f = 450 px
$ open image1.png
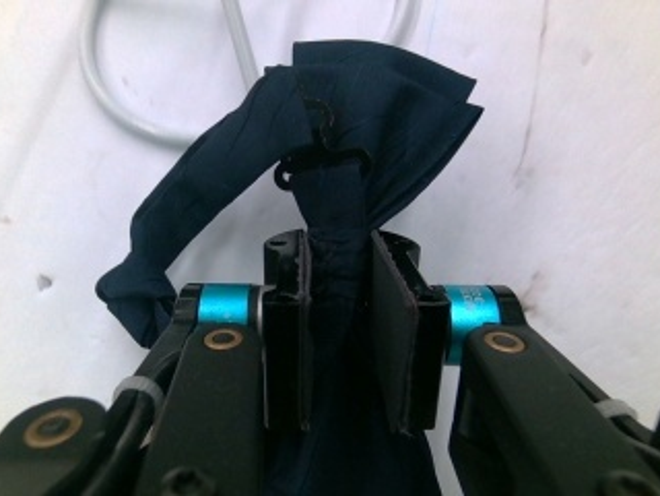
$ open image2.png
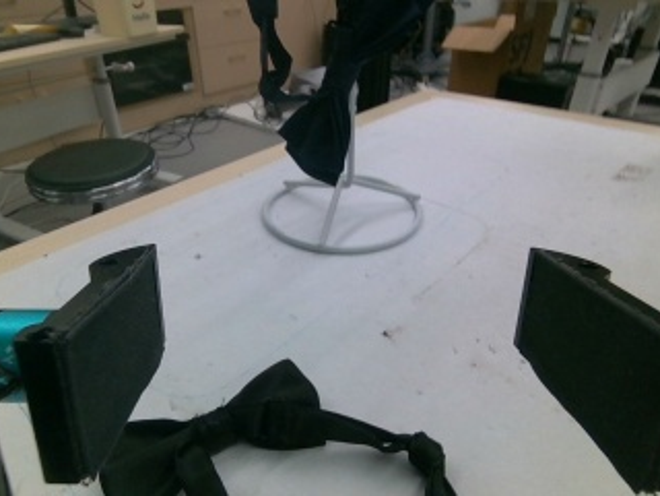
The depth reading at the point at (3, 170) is two thousand sixty-four millimetres.
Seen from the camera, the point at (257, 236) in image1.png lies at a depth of one hundred forty-seven millimetres.
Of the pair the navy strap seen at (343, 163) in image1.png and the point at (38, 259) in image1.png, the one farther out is the point at (38, 259) in image1.png.
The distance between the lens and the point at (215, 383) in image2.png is two hundred thirty-five millimetres.
